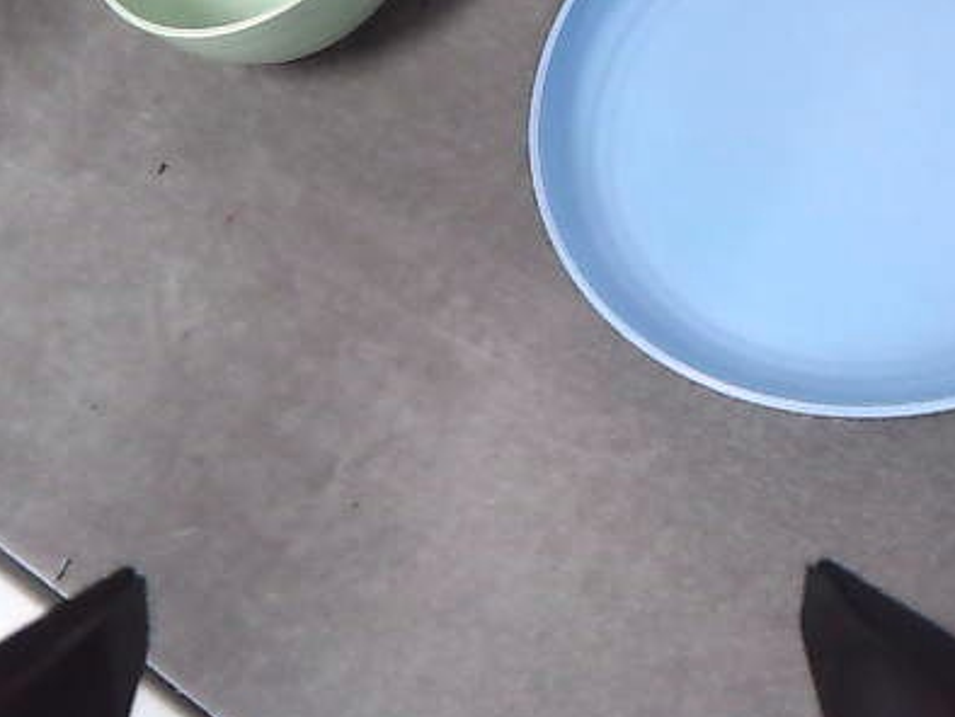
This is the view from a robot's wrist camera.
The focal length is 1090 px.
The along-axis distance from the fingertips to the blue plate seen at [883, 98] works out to 240 mm.
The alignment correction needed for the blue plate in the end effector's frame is 126 mm right and 19 mm up.
